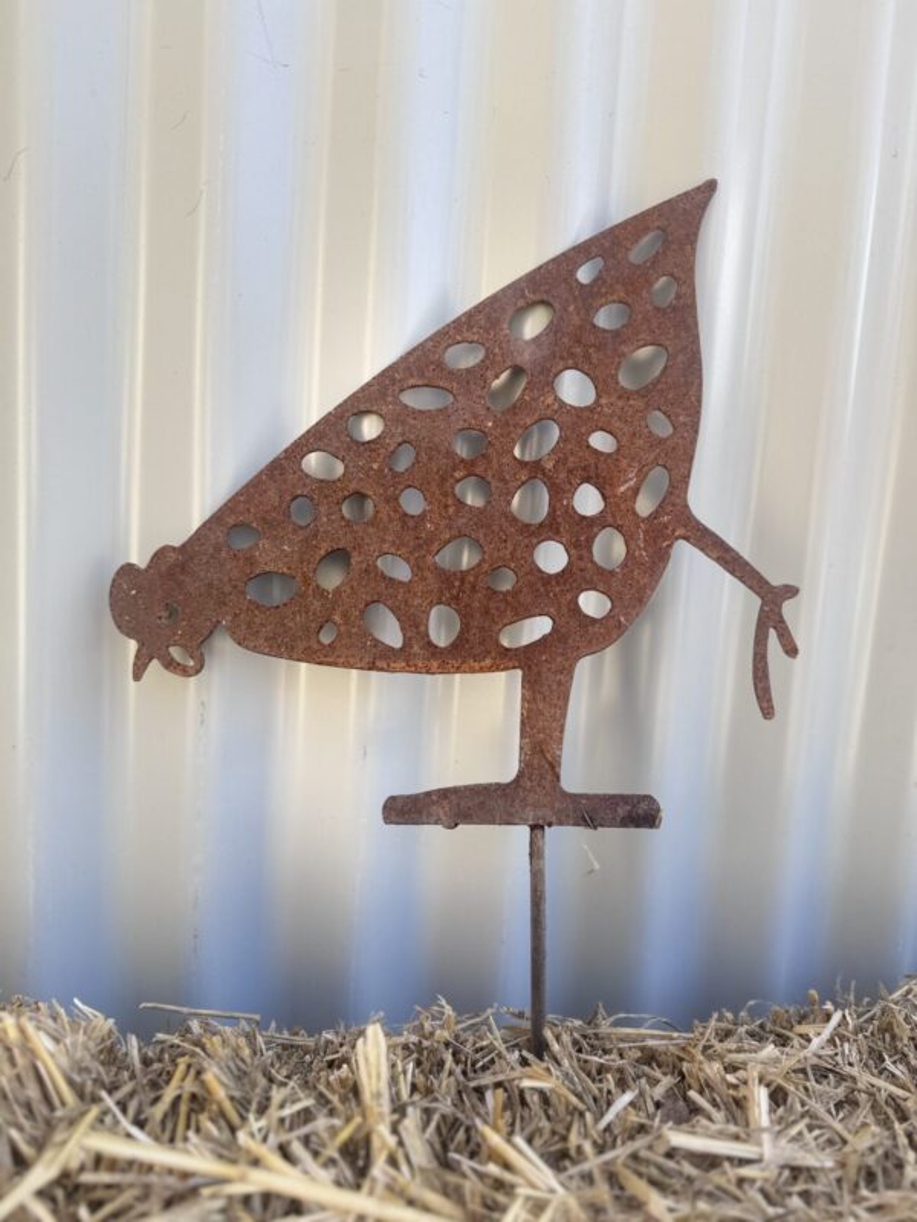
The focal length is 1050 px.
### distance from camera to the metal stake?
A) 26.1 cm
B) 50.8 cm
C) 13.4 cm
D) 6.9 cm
B

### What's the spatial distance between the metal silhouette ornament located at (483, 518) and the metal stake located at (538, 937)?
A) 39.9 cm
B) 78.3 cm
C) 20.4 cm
C

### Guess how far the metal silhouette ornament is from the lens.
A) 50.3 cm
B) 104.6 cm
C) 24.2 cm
A

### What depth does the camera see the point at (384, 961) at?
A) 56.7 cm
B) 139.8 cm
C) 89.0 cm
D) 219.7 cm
A

